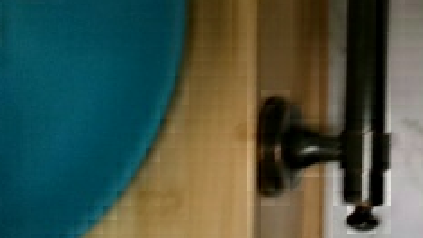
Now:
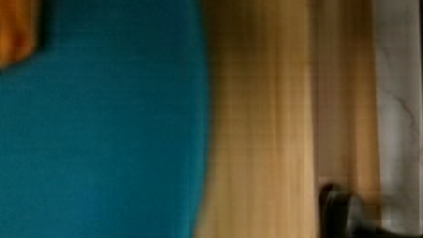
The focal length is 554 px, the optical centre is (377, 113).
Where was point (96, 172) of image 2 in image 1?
[107, 60]
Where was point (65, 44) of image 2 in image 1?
out of view
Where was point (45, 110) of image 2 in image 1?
[75, 17]
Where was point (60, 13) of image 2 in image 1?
out of view
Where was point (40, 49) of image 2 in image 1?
out of view
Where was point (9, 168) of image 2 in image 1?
[47, 56]
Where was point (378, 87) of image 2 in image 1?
[331, 40]
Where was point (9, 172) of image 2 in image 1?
[46, 58]
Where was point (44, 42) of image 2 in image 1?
out of view
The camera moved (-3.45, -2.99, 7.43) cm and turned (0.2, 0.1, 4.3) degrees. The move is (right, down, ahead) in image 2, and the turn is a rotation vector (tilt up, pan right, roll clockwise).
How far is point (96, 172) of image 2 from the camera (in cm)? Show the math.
Match in image 1: (107, 60)
Lens distortion: small
Corrected for the turn = (107, 60) rotated by (-0.2, -0.1, -4.3) degrees = (103, 82)
Shift in y = 82 - 172 = -90 px
Pixels from centre = 82 - 113 = -31 px
Depth = (focal length * move down - pixels from centre * move ahead) / shift = (554 * (-2.99) - (-31) * 7.43) / (-90) = (-1656.46 - (-230.33)) / (-90) = -1426.13 / (-90) = 15.8 cm
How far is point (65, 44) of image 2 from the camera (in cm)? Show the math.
Match in image 1: out of view, so can't triangulate
Depth ~ 16.3 cm
